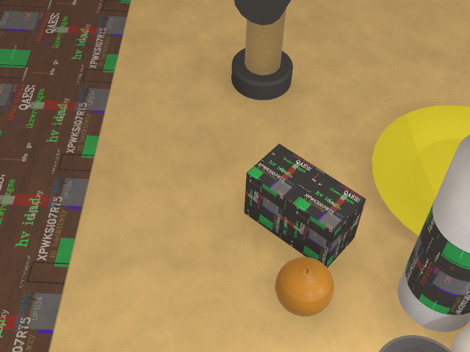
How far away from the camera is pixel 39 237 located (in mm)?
1740

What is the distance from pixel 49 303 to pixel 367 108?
40.00 inches

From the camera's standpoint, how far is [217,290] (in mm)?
756

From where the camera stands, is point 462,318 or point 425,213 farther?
point 425,213

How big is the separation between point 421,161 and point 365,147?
2.96 inches

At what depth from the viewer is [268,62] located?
0.916 m

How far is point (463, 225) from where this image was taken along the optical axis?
23.37 inches

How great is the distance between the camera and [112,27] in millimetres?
2286

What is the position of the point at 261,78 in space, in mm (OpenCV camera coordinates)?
(37, -136, 928)

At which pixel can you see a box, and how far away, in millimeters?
(302, 204), 735 millimeters

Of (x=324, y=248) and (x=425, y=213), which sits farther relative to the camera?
(x=425, y=213)

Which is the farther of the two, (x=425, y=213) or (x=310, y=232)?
(x=425, y=213)

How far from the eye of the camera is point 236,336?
2.366ft

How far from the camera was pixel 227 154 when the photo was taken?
0.885m

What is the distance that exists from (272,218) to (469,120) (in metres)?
0.336

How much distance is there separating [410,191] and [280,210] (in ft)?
0.629

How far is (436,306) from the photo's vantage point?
69.5cm

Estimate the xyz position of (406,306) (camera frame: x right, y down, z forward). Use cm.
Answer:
(19.0, 14.6, 73.9)
